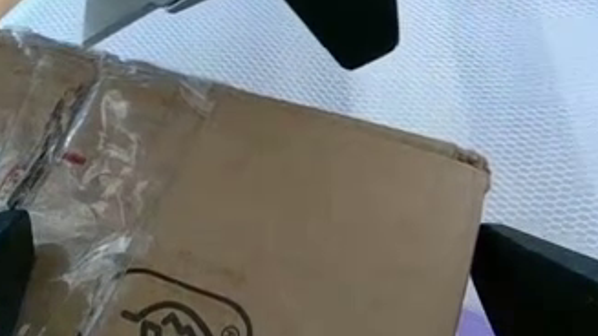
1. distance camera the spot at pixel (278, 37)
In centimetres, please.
around 31.7 centimeters
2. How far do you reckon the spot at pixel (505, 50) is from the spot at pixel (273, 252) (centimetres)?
around 25.0 centimeters
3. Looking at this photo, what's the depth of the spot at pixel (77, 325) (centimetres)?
around 9.6 centimeters
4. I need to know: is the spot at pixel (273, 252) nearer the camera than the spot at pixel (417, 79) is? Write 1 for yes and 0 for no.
1
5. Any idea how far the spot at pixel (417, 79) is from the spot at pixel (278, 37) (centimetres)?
around 7.5 centimeters
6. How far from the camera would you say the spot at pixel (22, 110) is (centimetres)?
around 11.8 centimeters
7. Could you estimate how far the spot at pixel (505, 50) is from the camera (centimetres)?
around 31.6 centimeters
